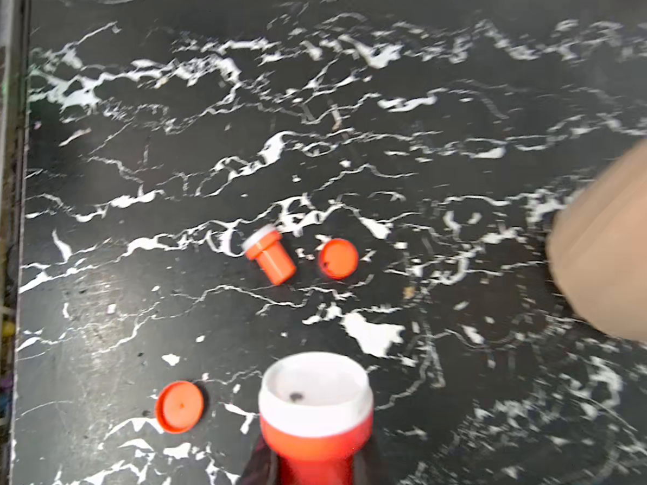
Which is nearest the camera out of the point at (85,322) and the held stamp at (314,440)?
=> held stamp at (314,440)
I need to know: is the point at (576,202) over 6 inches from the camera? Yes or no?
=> yes
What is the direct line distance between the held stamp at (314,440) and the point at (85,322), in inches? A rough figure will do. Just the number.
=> 8
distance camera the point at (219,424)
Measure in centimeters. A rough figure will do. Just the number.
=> 22
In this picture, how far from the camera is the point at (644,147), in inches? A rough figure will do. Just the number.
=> 8
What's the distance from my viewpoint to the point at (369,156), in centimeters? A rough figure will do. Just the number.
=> 29
